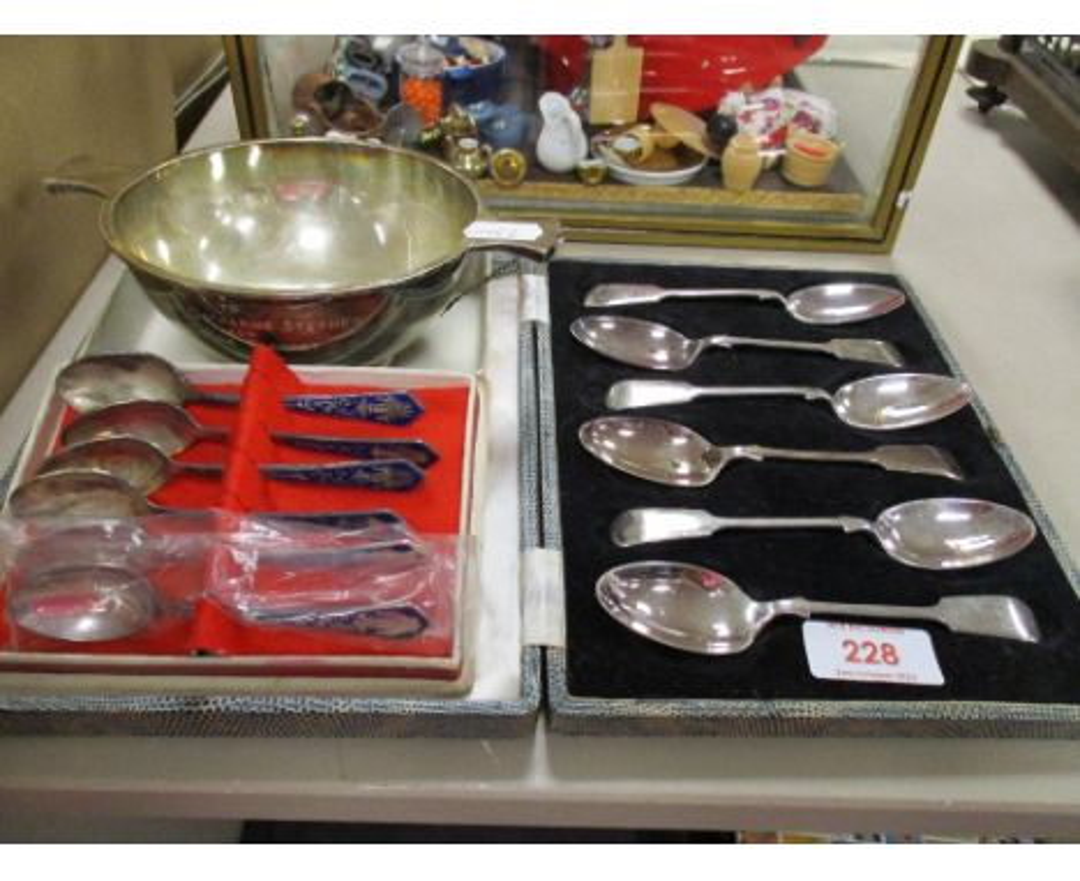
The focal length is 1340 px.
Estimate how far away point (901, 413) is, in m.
0.496
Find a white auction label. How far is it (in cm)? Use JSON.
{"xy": [871, 653], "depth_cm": 40.5}
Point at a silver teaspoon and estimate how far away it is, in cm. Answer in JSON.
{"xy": [744, 621], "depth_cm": 41.1}
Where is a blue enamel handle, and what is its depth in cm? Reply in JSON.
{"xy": [351, 621], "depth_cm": 38.9}
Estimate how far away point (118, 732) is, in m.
0.388
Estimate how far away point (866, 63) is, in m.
0.598
